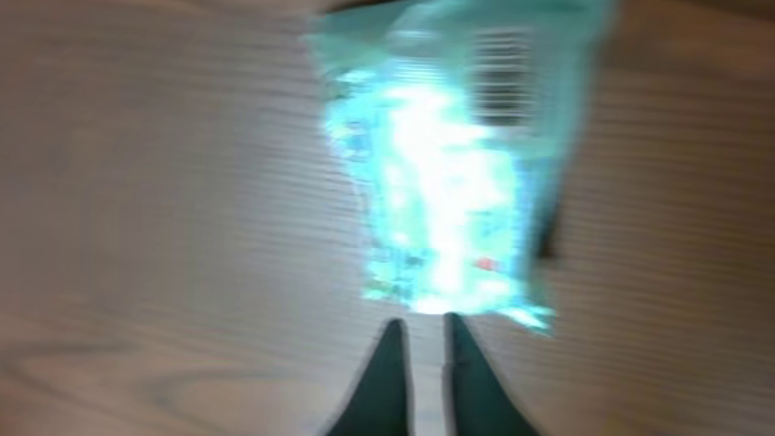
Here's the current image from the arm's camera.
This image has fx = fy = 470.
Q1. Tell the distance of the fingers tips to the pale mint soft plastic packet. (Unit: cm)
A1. ~6.9 centimetres

